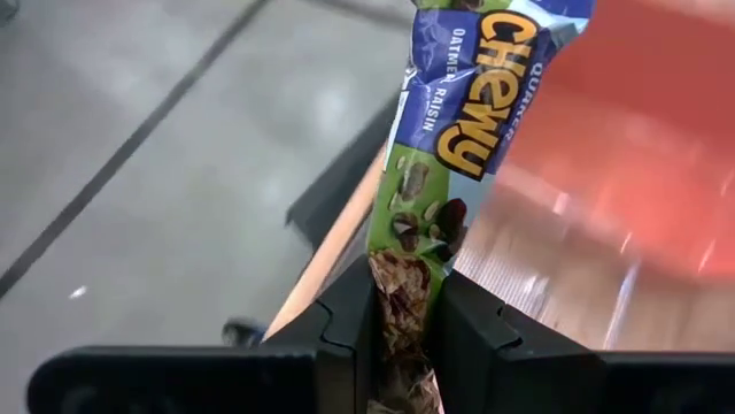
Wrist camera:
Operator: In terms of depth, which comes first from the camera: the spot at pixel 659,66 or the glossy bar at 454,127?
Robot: The glossy bar at 454,127
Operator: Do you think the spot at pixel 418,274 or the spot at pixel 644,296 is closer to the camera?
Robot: The spot at pixel 418,274
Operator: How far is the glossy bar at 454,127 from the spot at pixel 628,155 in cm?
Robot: About 36 centimeters
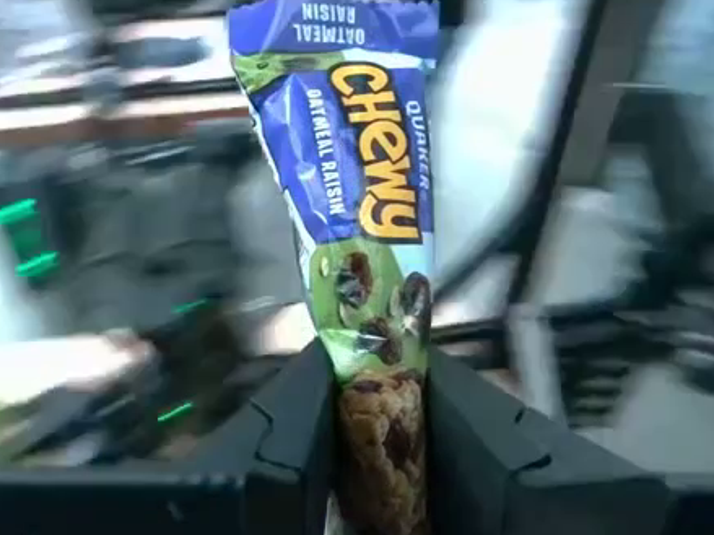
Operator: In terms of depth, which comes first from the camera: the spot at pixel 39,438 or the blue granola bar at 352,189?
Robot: The blue granola bar at 352,189
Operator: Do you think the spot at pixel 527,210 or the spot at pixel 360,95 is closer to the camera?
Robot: The spot at pixel 360,95
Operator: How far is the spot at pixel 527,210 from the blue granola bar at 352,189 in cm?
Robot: About 53 centimeters
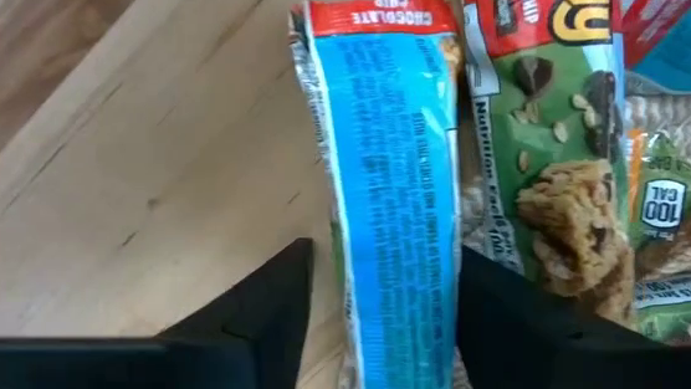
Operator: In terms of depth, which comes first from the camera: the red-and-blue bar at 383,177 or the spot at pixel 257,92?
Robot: The red-and-blue bar at 383,177
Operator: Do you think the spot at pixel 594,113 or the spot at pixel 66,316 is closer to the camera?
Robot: The spot at pixel 594,113
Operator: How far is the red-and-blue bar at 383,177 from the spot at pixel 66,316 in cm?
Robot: About 9 centimeters
